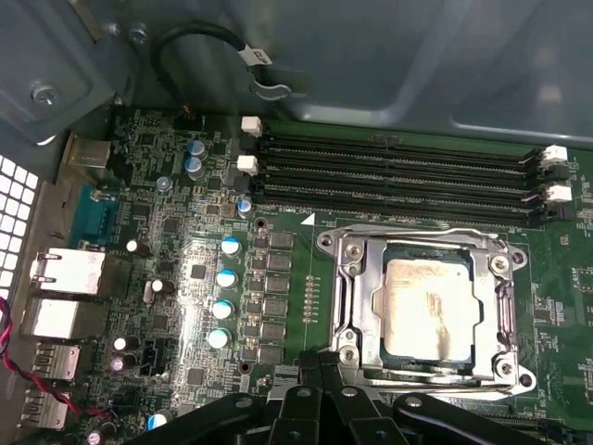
In camera coordinates, the green motherboard near (x=186, y=233) has a depth of 17.6 cm.
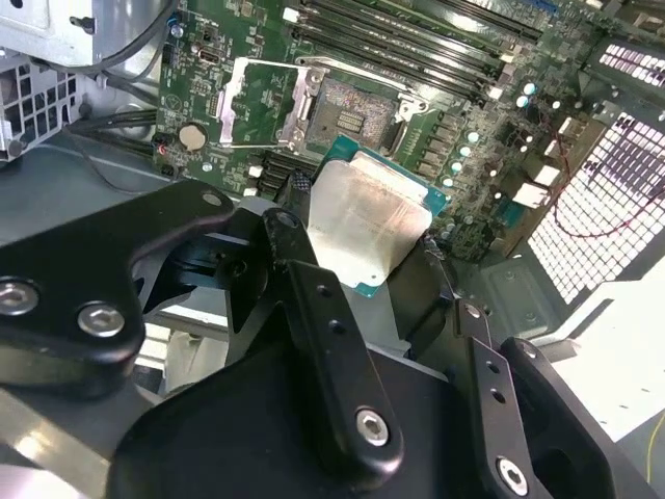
In camera coordinates, the cpu cover near (x=261, y=99) has a depth of 30.7 cm.
